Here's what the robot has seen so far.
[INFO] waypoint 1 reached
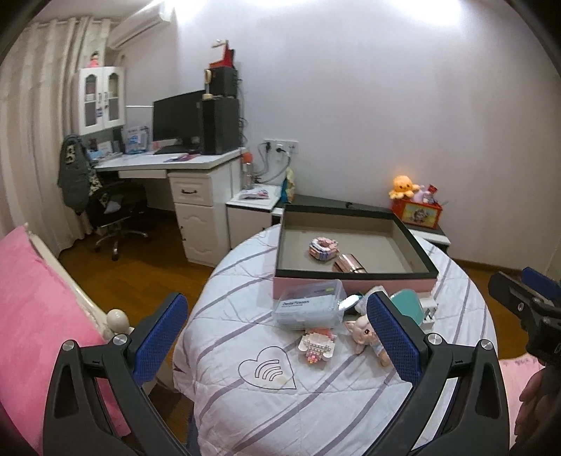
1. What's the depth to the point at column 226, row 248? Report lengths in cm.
144.6
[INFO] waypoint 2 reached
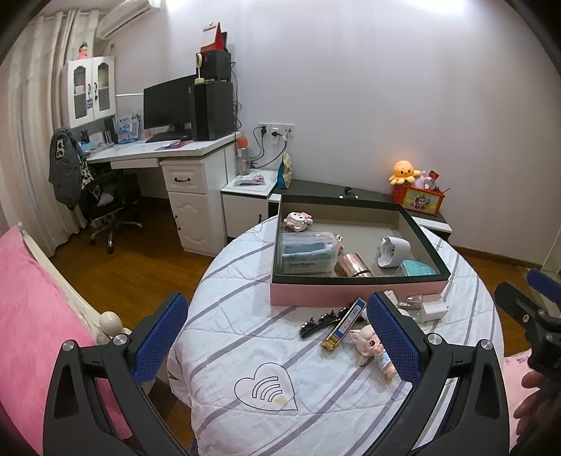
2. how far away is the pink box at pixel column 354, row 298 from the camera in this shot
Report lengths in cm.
27.3
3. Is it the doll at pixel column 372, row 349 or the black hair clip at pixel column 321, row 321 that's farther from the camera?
black hair clip
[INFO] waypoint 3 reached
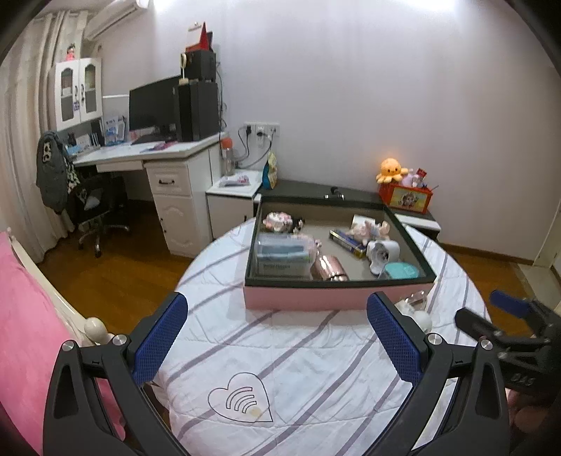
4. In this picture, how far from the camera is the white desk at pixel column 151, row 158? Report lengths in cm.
99.5
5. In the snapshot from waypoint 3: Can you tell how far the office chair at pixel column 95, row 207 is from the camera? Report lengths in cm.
119.6
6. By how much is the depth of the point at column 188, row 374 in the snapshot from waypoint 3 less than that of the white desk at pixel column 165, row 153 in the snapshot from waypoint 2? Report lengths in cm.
84.3
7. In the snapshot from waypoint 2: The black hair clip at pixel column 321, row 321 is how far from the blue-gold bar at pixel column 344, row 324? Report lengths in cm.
3.3
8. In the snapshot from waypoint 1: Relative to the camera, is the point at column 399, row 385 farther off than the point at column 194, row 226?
No.
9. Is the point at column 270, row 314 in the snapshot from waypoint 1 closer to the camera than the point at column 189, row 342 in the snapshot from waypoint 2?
No.
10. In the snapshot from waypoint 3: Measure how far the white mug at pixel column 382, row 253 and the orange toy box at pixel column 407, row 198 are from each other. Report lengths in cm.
108.3
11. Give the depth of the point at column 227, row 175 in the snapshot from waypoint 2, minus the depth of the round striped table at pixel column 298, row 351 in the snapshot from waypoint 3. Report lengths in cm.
109.0
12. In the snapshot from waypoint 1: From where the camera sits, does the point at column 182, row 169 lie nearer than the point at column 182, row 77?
Yes.
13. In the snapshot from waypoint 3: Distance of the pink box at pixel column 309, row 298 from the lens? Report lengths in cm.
26.3
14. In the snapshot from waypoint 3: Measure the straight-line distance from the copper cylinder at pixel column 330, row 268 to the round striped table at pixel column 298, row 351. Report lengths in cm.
11.7
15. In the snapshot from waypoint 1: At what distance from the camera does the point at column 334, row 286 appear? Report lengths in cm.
25.7
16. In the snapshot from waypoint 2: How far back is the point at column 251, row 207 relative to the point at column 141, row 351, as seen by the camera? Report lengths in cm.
122.4
